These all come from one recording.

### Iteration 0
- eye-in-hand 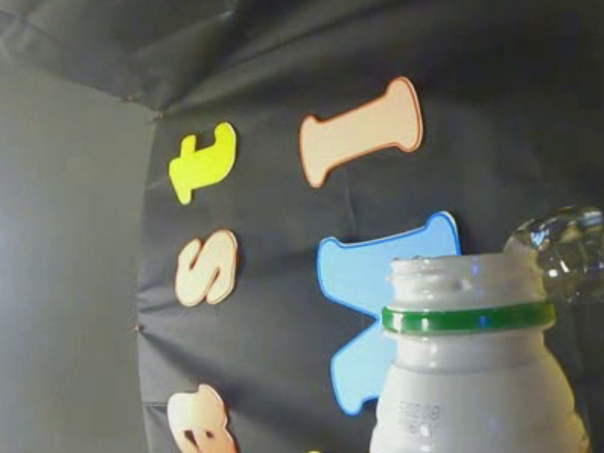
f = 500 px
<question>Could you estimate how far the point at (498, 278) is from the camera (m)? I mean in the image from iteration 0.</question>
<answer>0.091 metres.</answer>

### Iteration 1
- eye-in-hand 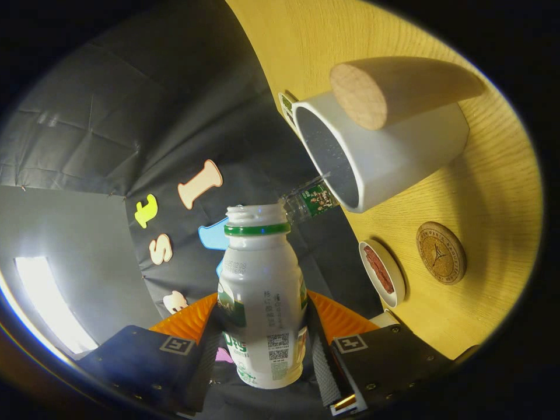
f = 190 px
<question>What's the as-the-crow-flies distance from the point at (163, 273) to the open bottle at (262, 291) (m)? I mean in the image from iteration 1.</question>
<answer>1.123 metres.</answer>
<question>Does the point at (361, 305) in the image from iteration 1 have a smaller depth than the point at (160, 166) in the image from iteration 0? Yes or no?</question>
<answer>Yes.</answer>
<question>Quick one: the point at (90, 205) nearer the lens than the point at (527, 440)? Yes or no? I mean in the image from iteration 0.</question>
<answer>No.</answer>
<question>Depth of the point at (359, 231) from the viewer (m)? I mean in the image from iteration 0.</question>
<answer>0.882 metres.</answer>
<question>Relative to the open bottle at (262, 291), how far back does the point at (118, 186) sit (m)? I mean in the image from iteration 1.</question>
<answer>0.855 metres.</answer>
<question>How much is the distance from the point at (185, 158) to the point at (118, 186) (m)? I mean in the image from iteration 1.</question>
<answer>0.610 metres.</answer>
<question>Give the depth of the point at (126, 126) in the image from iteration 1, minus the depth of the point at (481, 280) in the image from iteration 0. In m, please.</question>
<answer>0.560 metres.</answer>
